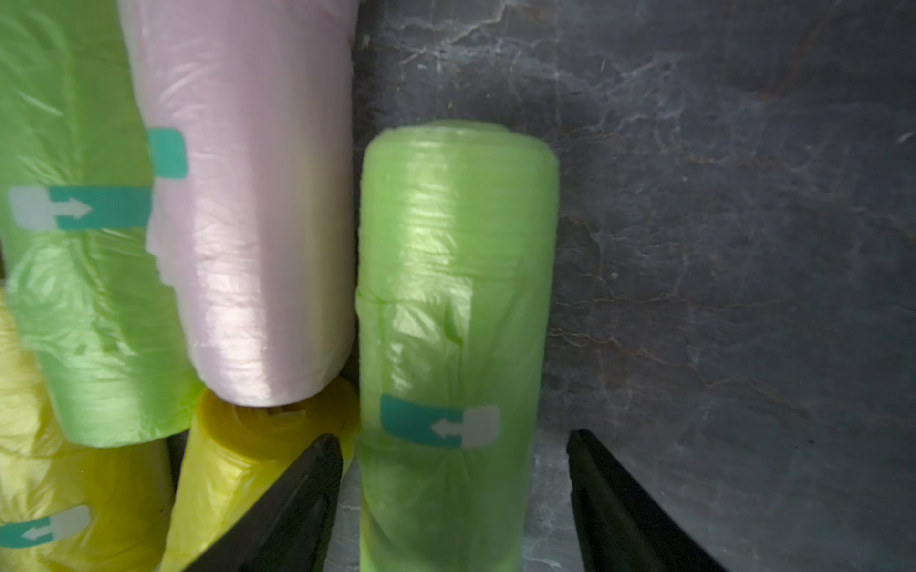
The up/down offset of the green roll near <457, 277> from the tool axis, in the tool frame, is 5.7 cm up.
